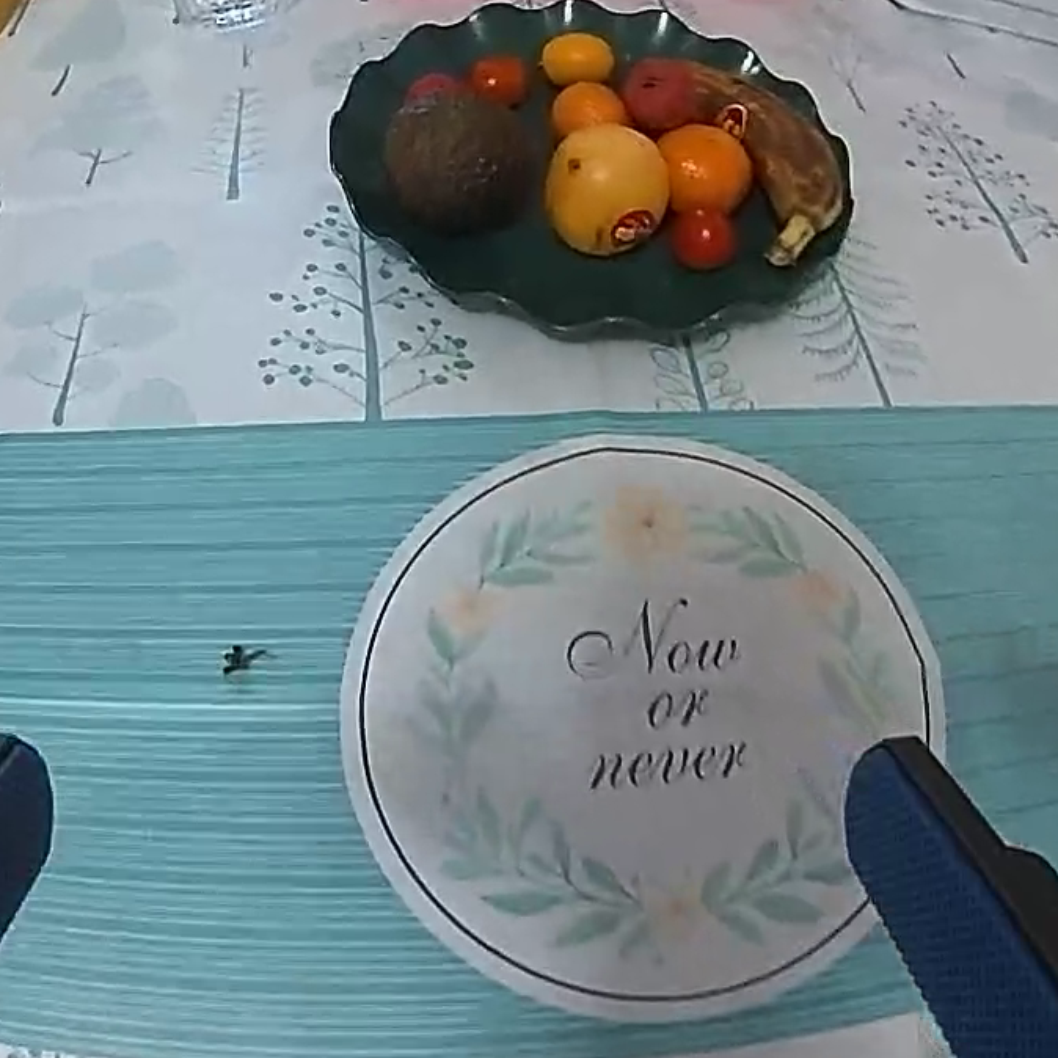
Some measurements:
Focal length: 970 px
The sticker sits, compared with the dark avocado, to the right in the photo.
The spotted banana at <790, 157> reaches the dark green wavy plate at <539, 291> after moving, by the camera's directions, 112 millimeters left, 63 millimeters down and 3 millimeters forward.
